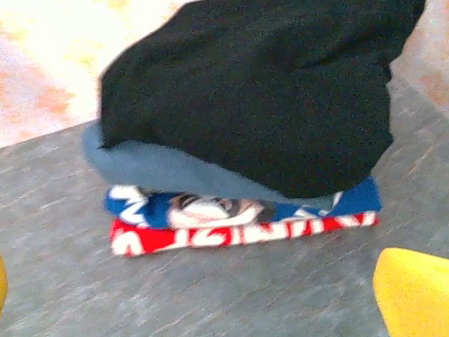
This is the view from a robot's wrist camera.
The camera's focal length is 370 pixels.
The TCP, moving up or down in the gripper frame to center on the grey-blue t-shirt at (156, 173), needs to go 90 millimetres down.
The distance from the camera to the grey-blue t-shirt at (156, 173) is 295 millimetres.
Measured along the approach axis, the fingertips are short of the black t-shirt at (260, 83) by 152 millimetres.
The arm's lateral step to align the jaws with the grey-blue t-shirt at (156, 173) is 26 millimetres to the left.
